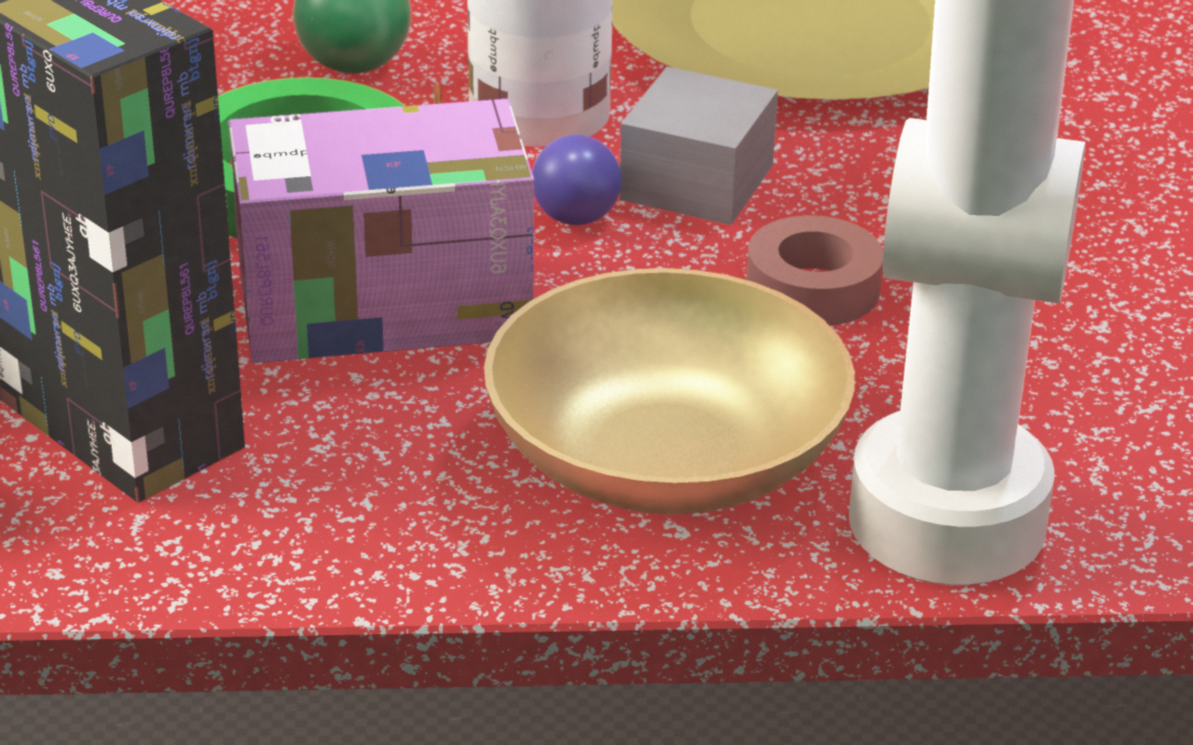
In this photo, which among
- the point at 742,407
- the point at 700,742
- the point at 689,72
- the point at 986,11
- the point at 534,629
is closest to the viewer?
the point at 986,11

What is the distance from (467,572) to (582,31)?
12.73 inches

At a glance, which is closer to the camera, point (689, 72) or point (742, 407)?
point (742, 407)

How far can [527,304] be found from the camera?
103.9 centimetres

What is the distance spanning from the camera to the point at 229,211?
1144 mm

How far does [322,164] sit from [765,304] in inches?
7.33

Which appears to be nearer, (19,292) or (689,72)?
(19,292)

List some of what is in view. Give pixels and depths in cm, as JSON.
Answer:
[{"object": "block", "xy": [697, 145], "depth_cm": 115.0}, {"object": "ball", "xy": [576, 180], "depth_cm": 113.7}]

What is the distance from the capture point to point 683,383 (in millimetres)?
1057

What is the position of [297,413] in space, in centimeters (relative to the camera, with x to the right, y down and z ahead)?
(-11.9, 1.7, 104.5)

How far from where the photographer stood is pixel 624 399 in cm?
105.0

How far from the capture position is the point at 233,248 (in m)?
1.144

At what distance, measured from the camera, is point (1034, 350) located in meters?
1.090

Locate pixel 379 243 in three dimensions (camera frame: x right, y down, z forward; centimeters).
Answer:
(-8.7, -5.2, 105.0)

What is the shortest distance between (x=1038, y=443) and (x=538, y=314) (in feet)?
0.670

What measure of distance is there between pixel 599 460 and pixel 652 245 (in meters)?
0.163

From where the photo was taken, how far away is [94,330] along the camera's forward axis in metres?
0.964

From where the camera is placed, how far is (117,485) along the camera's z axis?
1002mm
